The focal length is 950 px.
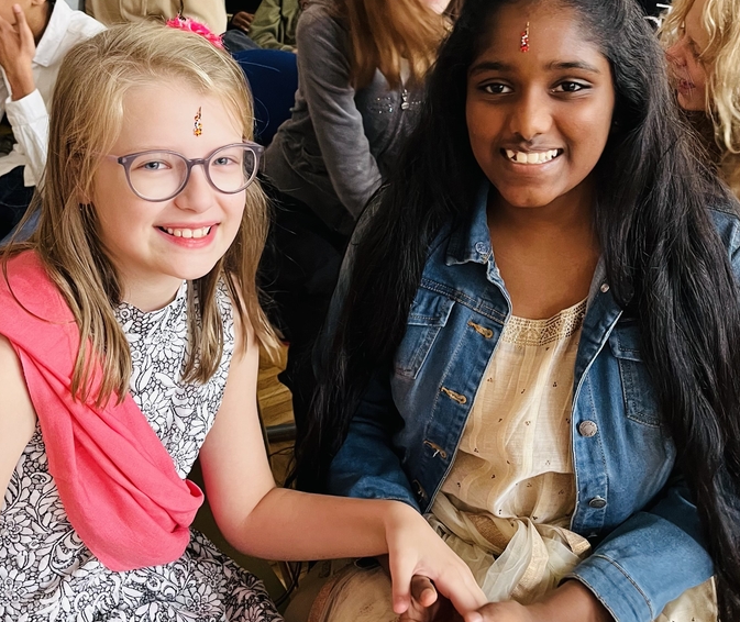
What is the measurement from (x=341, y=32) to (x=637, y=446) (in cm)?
102

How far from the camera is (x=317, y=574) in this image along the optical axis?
1.14 metres

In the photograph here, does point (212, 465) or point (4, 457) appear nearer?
point (4, 457)

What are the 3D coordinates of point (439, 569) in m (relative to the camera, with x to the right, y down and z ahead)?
(0.07, 0.25, 0.91)

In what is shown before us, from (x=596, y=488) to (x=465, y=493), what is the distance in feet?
0.47

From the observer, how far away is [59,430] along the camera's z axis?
85 centimetres

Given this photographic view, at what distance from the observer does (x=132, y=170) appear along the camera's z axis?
865 mm

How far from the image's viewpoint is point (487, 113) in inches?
39.2

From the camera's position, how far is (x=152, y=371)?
0.97m

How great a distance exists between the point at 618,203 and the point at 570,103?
0.41 feet

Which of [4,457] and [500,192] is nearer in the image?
[4,457]

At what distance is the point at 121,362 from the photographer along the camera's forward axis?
903 millimetres

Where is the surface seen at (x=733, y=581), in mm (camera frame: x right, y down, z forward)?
(380, 283, 1019)

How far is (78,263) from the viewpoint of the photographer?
893mm

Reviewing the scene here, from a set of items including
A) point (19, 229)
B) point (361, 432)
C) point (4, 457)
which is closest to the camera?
point (4, 457)

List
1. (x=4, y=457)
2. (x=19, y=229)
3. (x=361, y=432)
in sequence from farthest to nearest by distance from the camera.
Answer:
(x=361, y=432)
(x=19, y=229)
(x=4, y=457)

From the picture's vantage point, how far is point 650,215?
1008 millimetres

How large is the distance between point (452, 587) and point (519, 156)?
43 centimetres

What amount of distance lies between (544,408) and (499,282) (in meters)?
0.14

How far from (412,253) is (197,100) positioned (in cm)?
32

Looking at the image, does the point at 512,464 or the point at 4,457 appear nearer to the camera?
the point at 4,457

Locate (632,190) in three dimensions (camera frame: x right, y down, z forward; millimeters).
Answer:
(274, -126, 1007)

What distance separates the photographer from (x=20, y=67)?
1866mm
